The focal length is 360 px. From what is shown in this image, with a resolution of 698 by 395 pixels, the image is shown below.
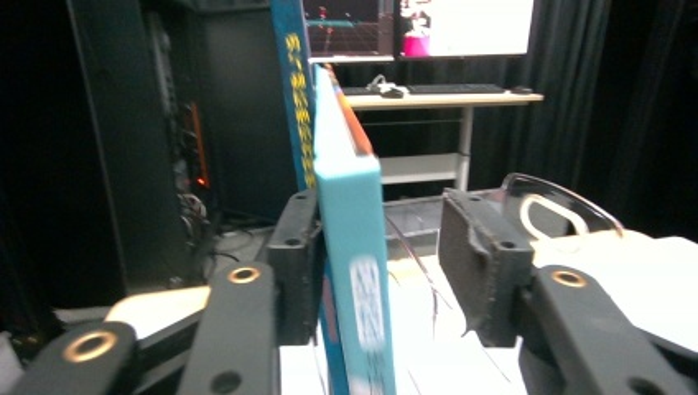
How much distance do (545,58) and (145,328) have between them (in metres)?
2.504

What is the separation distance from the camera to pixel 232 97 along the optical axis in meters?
1.723

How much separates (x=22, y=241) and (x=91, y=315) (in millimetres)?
374

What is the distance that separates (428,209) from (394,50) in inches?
60.49

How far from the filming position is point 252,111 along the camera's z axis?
1.671 metres

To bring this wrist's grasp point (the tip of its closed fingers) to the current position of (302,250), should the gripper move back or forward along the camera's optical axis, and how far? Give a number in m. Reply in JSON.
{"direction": "back", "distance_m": 0.042}

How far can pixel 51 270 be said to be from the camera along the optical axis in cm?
116.6

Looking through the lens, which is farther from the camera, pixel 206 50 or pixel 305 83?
pixel 206 50

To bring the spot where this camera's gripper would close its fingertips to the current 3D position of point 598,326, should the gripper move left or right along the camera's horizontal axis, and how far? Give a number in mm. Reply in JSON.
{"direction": "right", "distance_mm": 31}

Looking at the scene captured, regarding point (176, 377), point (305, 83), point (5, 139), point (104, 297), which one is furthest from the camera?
point (104, 297)

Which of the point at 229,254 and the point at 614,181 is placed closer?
the point at 614,181

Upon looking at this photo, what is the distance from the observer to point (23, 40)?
3.066 ft

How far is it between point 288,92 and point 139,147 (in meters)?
1.406

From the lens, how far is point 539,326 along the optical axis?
0.225 ft

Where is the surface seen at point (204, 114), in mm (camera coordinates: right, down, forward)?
(-733, -425, 1801)

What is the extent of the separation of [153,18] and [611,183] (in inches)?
79.78

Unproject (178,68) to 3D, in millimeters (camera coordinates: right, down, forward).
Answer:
(-817, -620, 1694)

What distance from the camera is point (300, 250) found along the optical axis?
2.82 inches

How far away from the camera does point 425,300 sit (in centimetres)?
41.1

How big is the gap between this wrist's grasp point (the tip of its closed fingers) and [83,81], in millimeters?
1195

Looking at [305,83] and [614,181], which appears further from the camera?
[614,181]

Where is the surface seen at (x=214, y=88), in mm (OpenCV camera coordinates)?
(-673, -550, 1774)

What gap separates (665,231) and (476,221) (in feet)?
5.540

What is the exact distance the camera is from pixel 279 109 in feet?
5.140

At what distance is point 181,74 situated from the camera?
170.5 cm

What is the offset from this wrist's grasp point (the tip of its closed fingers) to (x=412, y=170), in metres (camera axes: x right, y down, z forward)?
(0.336, -0.163, 1.873)

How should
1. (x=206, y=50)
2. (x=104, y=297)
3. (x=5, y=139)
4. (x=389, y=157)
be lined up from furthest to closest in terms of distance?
(x=389, y=157)
(x=206, y=50)
(x=104, y=297)
(x=5, y=139)
